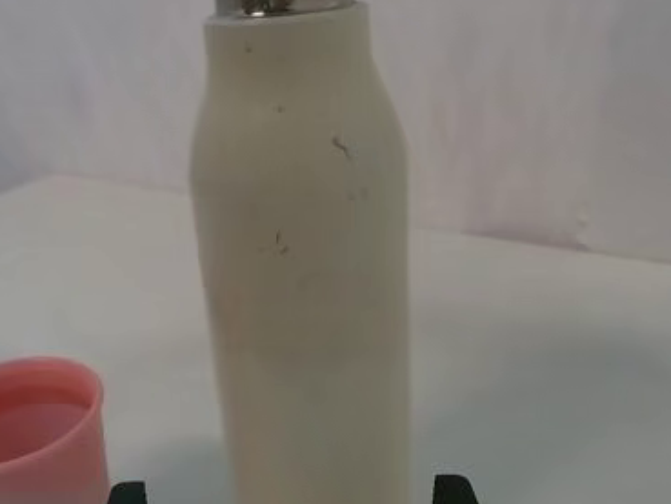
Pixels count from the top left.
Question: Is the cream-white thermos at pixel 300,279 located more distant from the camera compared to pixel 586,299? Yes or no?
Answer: No

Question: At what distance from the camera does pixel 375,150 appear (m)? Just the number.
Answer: 0.192

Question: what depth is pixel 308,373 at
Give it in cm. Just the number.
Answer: 21.5

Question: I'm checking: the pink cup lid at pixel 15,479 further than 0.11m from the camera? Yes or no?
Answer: Yes

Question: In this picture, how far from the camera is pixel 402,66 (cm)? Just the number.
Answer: 54.3

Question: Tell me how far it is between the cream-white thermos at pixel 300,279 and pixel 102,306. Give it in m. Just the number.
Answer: 0.333

